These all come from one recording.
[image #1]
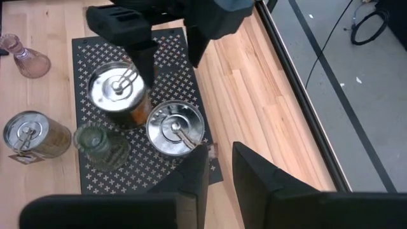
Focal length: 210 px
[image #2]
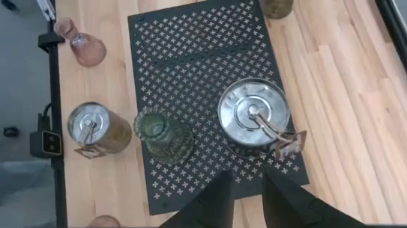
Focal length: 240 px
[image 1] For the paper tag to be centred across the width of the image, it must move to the right.
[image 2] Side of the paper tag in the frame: right.
